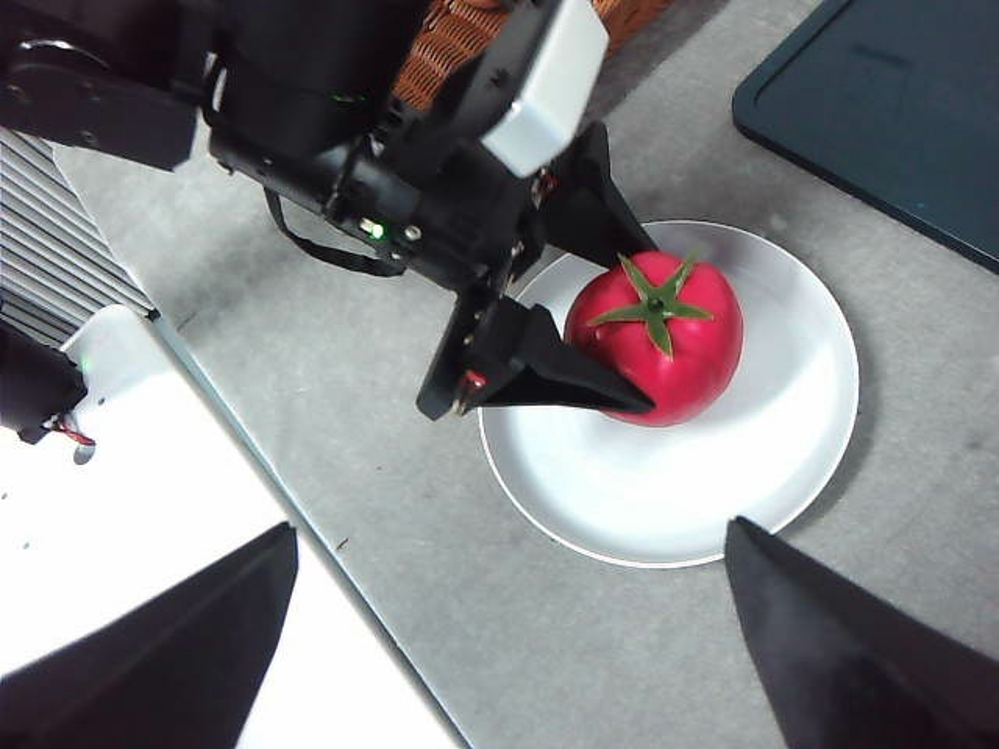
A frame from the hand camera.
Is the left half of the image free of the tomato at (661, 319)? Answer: Yes.
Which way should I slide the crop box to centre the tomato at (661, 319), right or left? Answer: Right.
